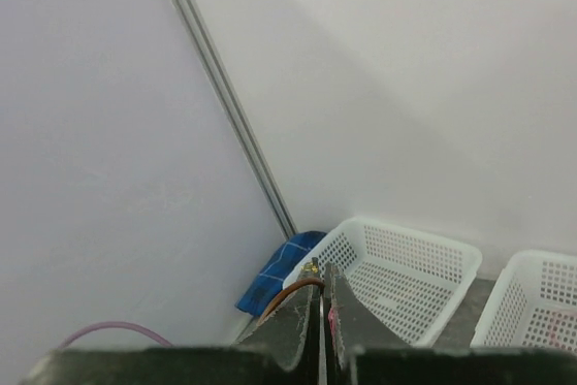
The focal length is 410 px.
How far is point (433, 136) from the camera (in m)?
0.728
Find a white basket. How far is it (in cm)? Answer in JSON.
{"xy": [411, 277], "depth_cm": 89.6}
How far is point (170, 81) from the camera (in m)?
0.801
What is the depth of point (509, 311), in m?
0.694
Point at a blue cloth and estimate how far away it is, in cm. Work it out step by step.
Location: (290, 254)
Edges: (245, 311), (309, 231)
Apparent size = sqrt((309 - 245)**2 + (311 - 231)**2) = 102 px
Real size ~ 24.0 cm
Distance = focal length * real size / apparent size = 410 * 24.0 / 102 = 96.5 cm
